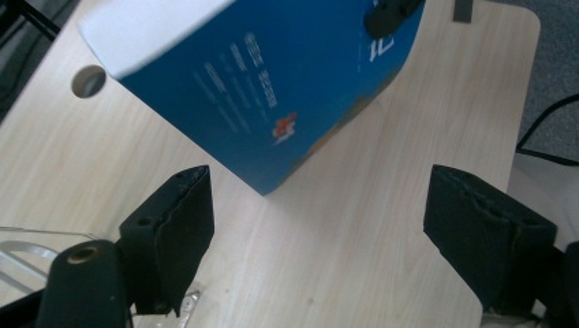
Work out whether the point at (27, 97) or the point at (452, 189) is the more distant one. In this photo, of the point at (27, 97) and the point at (452, 189), the more distant one is the point at (27, 97).
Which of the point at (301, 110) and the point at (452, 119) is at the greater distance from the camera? Of the point at (301, 110) and the point at (452, 119), the one with the larger depth is the point at (452, 119).
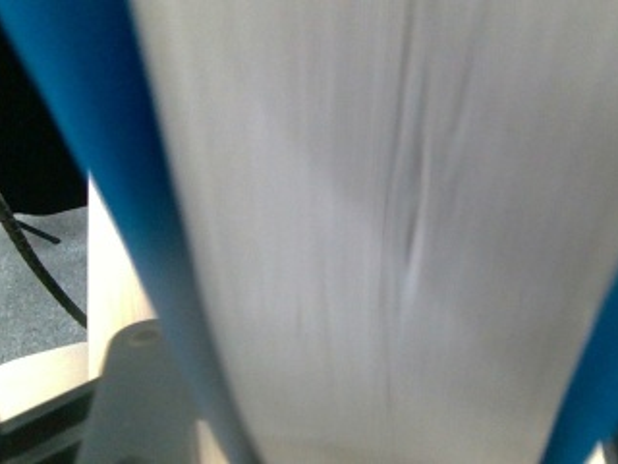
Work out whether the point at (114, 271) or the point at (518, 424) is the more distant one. In this photo, of the point at (114, 271) and the point at (518, 424), the more distant one is the point at (114, 271).
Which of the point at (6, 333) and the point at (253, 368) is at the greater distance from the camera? Of the point at (6, 333) and the point at (253, 368), the one with the larger depth is the point at (6, 333).
